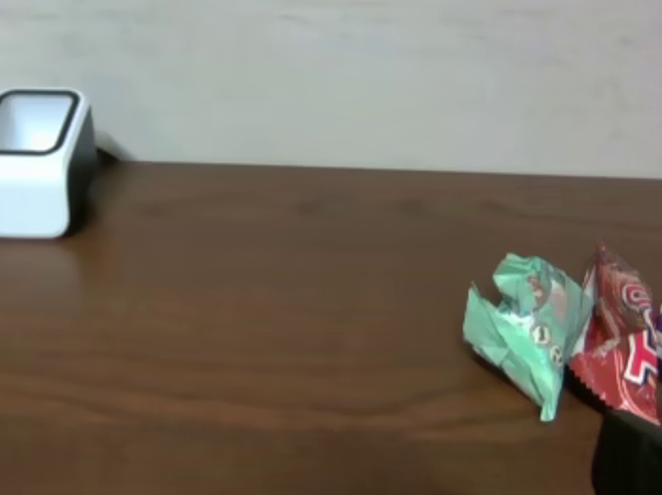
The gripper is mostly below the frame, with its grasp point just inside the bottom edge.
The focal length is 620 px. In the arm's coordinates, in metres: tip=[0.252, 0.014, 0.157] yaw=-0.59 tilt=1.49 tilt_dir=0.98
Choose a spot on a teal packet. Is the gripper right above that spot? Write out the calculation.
Teal packet: pixel (524, 332)
Going straight down, the gripper lands: below the picture
Offset right in the picture ~ 0.137 m
Offset up in the picture ~ 0.200 m
Picture right, in the arm's axes = (cos(yaw), sin(yaw)) = (cos(-0.59), sin(-0.59)) = (0.831, -0.556)
Picture up, in the arm's axes = (-sin(yaw), cos(yaw)) = (0.556, 0.831)
Move = offset right * picture right + offset up * picture up = 0.137 * (0.831, -0.556) + 0.200 * (0.556, 0.831) = (0.225, 0.090) m
Goal = tip + move = (0.252, 0.014) + (0.225, 0.090) = (0.477, 0.104) m
Distance to move = sqrt(0.225**2 + 0.090**2) = 0.242 m
Lined up (within 0.02 m)? 0.242 >= 0.02, so no
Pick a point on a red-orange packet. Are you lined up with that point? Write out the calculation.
Red-orange packet: pixel (611, 363)
Going straight down, the gripper lands: below the picture
Offset right in the picture ~ 0.177 m
Offset up in the picture ~ 0.183 m
Picture right, in the arm's axes = (cos(yaw), sin(yaw)) = (cos(-0.59), sin(-0.59)) = (0.831, -0.556)
Picture up, in the arm's axes = (-sin(yaw), cos(yaw)) = (0.556, 0.831)
Move = offset right * picture right + offset up * picture up = 0.177 * (0.831, -0.556) + 0.183 * (0.556, 0.831) = (0.249, 0.054) m
Goal = tip + move = (0.252, 0.014) + (0.249, 0.054) = (0.501, 0.068) m
Distance to move = sqrt(0.249**2 + 0.054**2) = 0.255 m
Lined up (within 0.02 m)? 0.255 >= 0.02, so no
